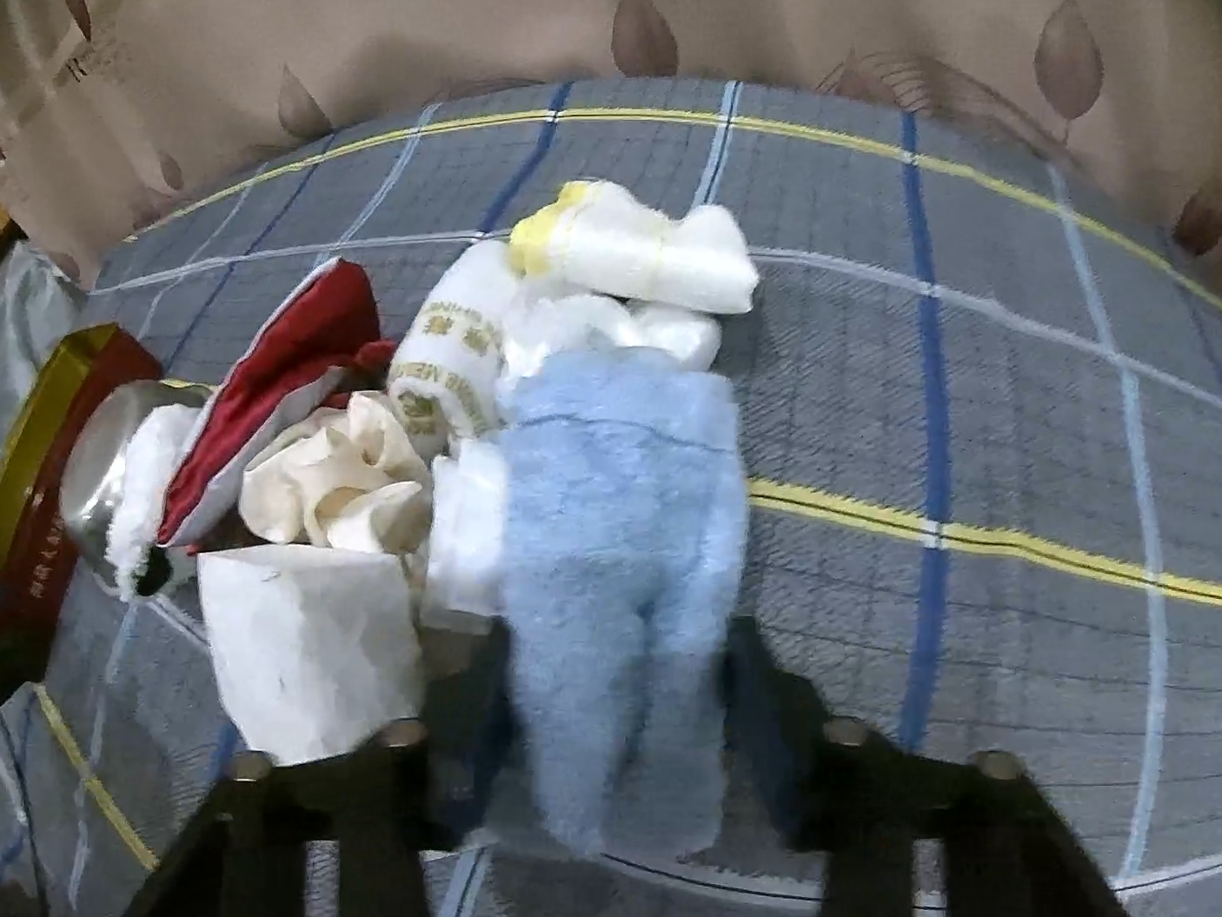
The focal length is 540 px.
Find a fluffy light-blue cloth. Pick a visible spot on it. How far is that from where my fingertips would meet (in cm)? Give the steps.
Where the fingertips would meet: at (628, 641), depth ≈ 12.9 cm
Fluffy light-blue cloth: at (628, 488), depth ≈ 10.5 cm
Forward = object depth - fingertip depth = 10.5 - 12.9 = -2.4 cm
Right of the fingertips ≈ 0.0 cm
Down from the fingertips ≈ -3.7 cm
Total distance = √(forward² + right² + down²) = √((-2.4)² + 0.0² + (-3.7)²) = 4.4 cm
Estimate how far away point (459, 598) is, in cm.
12.1
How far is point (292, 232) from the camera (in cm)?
28.1
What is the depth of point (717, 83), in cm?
24.6
